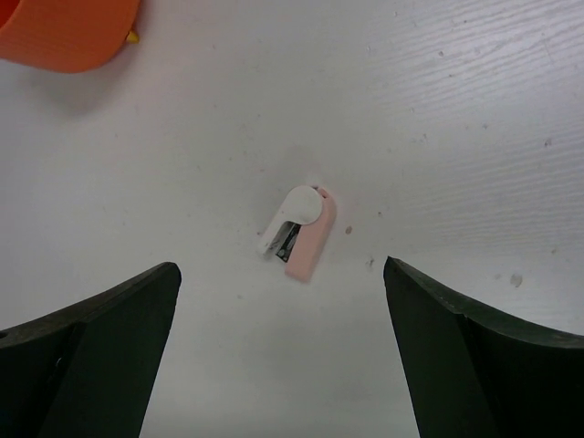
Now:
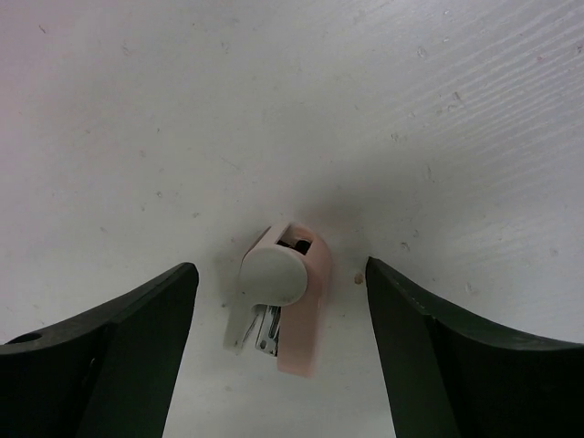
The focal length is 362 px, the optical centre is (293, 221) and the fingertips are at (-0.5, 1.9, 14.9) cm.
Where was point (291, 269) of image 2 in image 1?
[314, 202]
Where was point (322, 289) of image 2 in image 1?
[327, 226]
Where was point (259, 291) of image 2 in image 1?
[292, 212]
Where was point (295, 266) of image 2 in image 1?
[317, 201]
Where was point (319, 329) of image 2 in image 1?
[322, 253]
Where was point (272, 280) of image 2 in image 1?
[301, 207]
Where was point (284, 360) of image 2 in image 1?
[291, 266]
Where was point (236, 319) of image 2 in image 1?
[271, 230]
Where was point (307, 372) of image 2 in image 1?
[306, 280]
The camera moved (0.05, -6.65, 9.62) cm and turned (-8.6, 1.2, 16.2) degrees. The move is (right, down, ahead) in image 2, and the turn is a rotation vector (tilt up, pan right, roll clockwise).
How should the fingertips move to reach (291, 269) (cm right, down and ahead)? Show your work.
Same point in image 1: (314, 202)
Lens distortion: small
With the camera's turn undone = (314, 202) rotated by (8.6, -1.2, -16.2) degrees = (293, 143)
Parallax in y = 143 - 269 = -126 px
Pixels from centre = 143 - 221 = -78 px
Depth = (focal length · move down - pixels from centre · move ahead) / parallax = (362 · (-6.65) - (-78) · 9.62) / (-126) = (-2407.3 - (-750.36)) / (-126) = -1656.94 / (-126) = 13.2 cm
Right of the camera = (x - centre x) · depth / focal length = (291 - 293) · 13.2 / 362 = -0.1 cm
Down from the camera = (y - centre y) · depth / focal length = (269 - 221) · 13.2 / 362 = 1.8 cm
Offset = (right, down, depth) - fingertips = (-0.1, 1.8, 13.2) - (-0.5, 1.9, 14.9) = (0.4, -0.1, -1.7) cm
Between the fingers? maybe
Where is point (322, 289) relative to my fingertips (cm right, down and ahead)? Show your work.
Same point in image 1: (327, 226)
Lens distortion: small
With the camera's turn undone = (327, 226) rotated by (8.6, -1.2, -16.2) degrees = (312, 163)
Parallax in y = 163 - 289 = -126 px
Pixels from centre = 163 - 221 = -58 px
Depth = (focal length · move down - pixels from centre · move ahead) / parallax = (362 · (-6.65) - (-58) · 9.62) / (-126) = (-2407.3 - (-557.96)) / (-126) = -1849.34 / (-126) = 14.7 cm
Right of the camera = (x - centre x) · depth / focal length = (322 - 293) · 14.7 / 362 = 1.2 cm
Down from the camera = (y - centre y) · depth / focal length = (289 - 221) · 14.7 / 362 = 2.8 cm
Offset = (right, down, depth) - fingertips = (1.2, 2.8, 14.7) - (-0.5, 1.9, 14.9) = (1.7, 0.9, -0.2) cm
Between the fingers? yes
